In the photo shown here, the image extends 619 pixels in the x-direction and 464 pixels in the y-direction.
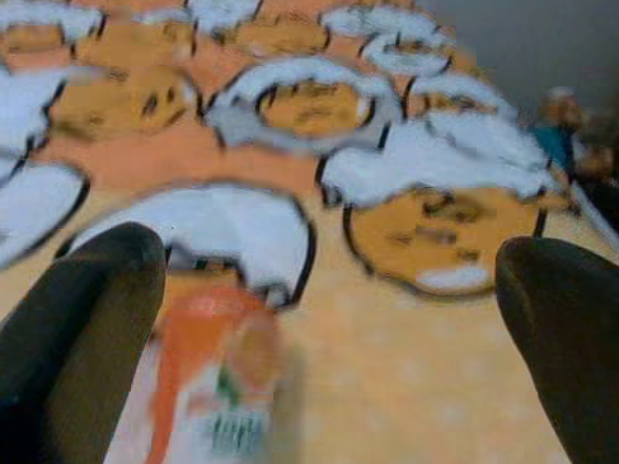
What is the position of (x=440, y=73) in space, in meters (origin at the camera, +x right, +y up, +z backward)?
(0.143, 0.173, -0.560)

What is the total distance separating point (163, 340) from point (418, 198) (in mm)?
209

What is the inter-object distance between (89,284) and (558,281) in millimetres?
72

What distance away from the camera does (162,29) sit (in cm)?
60.8

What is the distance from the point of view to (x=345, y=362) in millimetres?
248

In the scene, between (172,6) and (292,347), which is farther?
(172,6)

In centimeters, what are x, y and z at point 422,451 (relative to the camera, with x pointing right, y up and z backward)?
(4.6, -9.0, -21.9)

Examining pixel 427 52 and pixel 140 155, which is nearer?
pixel 140 155

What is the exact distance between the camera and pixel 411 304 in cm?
28.0

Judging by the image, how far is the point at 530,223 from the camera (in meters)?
0.345

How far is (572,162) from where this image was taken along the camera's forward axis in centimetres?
99.1

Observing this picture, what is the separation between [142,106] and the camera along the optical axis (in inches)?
17.54

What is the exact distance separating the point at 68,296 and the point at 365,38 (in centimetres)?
62.2

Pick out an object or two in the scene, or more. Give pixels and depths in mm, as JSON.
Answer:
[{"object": "bottle", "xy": [211, 413], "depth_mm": 181}]

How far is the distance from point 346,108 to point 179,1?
386 mm

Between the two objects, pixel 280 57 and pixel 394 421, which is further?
pixel 280 57

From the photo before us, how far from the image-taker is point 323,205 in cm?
34.6

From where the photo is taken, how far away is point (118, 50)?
1.790 feet
